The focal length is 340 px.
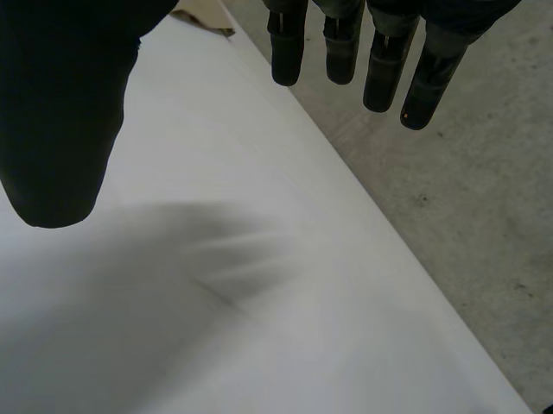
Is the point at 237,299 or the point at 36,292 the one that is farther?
the point at 237,299

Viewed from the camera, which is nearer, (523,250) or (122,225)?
(122,225)

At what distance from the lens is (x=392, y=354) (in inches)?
12.73

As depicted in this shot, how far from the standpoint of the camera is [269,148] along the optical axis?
1.417 feet

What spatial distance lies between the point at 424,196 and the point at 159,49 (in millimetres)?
496

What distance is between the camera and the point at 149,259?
19.6 cm

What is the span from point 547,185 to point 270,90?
48.1cm

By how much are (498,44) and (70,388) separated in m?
0.701

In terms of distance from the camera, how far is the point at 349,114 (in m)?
0.693

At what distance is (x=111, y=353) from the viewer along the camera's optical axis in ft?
0.490

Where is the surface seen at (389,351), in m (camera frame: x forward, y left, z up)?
(0.322, -0.110, -0.140)

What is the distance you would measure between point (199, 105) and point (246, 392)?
28.6cm

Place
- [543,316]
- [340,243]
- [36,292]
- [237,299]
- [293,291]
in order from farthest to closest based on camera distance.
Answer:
[543,316], [340,243], [293,291], [237,299], [36,292]

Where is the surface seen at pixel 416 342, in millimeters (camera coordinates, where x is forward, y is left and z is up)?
(378, -160, -155)

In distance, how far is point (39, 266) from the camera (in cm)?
15.0

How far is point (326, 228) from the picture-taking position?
1.319ft

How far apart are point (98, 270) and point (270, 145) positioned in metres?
0.305

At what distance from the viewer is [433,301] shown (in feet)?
1.733

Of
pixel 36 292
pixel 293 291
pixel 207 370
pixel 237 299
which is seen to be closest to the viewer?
pixel 36 292

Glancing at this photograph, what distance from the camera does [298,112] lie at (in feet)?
2.244

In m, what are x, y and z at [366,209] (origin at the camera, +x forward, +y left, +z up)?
(0.591, -0.162, -0.009)

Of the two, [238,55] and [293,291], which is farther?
[238,55]

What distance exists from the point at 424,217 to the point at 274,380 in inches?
19.96
